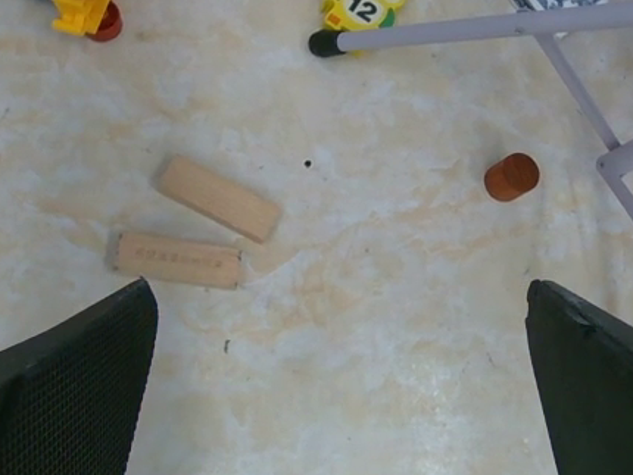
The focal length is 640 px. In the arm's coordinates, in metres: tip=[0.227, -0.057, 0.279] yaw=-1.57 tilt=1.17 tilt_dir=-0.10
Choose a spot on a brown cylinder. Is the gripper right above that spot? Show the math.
Brown cylinder: pixel (511, 178)
Where the gripper would land: (236, 362)
Error right in the picture ≈ 0.183 m
Error up in the picture ≈ 0.128 m
Picture right, in the arm's axes = (cos(yaw), sin(yaw)) = (cos(-1.57), sin(-1.57)) = (0.001, -1.000)
Picture up, in the arm's axes = (-sin(yaw), cos(yaw)) = (1.000, 0.001)
Move = error right * picture right + error up * picture up = 0.183 * (0.001, -1.000) + 0.128 * (1.000, 0.001) = (0.128, -0.183) m
Goal = tip + move = (0.227, -0.057) + (0.128, -0.183) = (0.355, -0.240) m
Length of the move = sqrt(0.128^2 + (-0.183)^2) = 0.223 m
Lined up (within 0.02 m)? 0.223 >= 0.02, so no
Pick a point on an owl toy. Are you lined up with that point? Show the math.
Owl toy: pixel (364, 2)
Where the gripper would land: (236, 362)
Error right in the picture ≈ 0.077 m
Error up in the picture ≈ 0.257 m
Picture right, in the arm's axes = (cos(yaw), sin(yaw)) = (cos(-1.57), sin(-1.57)) = (0.001, -1.000)
Picture up, in the arm's axes = (-sin(yaw), cos(yaw)) = (1.000, 0.001)
Move = error right * picture right + error up * picture up = 0.077 * (0.001, -1.000) + 0.257 * (1.000, 0.001) = (0.257, -0.077) m
Goal = tip + move = (0.227, -0.057) + (0.257, -0.077) = (0.484, -0.134) m
Length of the move = sqrt(0.257^2 + (-0.077)^2) = 0.268 m
Lined up (within 0.02 m)? 0.268 >= 0.02, so no
